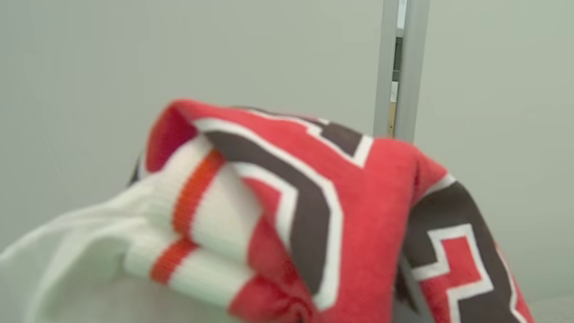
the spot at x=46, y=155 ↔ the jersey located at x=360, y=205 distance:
0.680 m
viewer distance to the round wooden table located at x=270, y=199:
not found
